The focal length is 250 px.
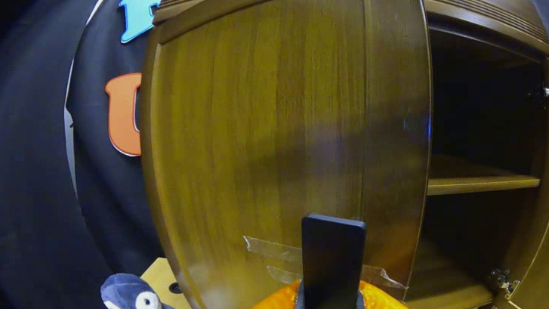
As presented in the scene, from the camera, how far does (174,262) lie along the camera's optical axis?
27.0cm

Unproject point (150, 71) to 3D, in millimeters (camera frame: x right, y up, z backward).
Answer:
(-144, 105, -231)

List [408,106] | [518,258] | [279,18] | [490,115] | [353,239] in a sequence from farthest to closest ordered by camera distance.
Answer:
[490,115], [518,258], [279,18], [408,106], [353,239]

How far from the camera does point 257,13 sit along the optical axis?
6.80 inches

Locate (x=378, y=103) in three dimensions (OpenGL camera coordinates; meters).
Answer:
(0.061, 0.037, -0.134)

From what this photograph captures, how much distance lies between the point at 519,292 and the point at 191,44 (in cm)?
60.4

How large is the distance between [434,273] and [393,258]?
40.6 cm

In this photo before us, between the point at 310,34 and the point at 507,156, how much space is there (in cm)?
38.9

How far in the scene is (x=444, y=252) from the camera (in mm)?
439

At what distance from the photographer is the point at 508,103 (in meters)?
0.254

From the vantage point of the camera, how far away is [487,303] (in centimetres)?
23.0

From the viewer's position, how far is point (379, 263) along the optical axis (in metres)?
0.140

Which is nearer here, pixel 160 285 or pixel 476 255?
pixel 476 255

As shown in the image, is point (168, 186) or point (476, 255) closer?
point (168, 186)

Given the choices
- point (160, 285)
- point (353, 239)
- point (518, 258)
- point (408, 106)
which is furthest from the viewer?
point (160, 285)

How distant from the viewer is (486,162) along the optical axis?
316 millimetres

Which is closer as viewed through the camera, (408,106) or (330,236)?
(330,236)

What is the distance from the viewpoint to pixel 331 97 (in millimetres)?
152

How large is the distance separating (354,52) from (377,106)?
0.144 feet

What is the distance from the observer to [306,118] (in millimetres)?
164

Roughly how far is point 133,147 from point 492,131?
3.002 ft

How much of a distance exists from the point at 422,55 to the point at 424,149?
67 mm

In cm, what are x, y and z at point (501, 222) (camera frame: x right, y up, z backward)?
(39.2, -13.1, -26.9)
